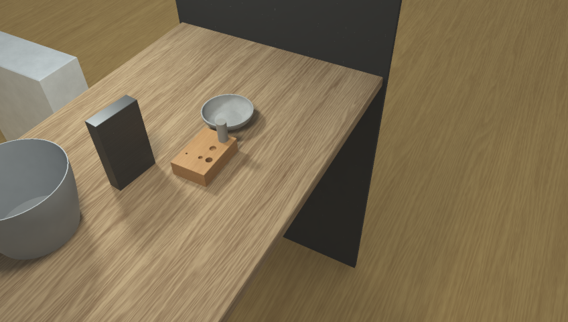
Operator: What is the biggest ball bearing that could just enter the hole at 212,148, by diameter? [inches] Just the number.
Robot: 0.6
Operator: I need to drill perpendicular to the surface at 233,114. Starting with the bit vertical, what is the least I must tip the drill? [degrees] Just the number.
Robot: 1
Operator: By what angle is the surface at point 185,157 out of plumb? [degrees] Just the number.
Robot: 89
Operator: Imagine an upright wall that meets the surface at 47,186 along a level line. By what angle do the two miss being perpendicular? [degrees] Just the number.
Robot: 76
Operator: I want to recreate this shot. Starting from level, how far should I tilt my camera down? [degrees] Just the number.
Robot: 45
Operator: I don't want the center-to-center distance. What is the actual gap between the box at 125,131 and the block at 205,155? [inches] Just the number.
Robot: 2.2
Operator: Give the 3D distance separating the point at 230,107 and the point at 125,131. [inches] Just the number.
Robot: 12.3
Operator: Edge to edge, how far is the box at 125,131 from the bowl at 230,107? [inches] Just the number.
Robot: 5.8
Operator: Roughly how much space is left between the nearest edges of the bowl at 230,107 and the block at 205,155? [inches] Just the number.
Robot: 0.7
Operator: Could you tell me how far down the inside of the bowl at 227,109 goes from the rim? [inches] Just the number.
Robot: 1.2
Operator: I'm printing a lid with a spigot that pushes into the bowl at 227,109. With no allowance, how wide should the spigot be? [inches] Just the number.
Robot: 4.8
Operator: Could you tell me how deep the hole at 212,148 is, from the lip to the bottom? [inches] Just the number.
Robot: 0.3
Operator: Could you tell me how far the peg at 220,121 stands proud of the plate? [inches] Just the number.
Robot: 2.0
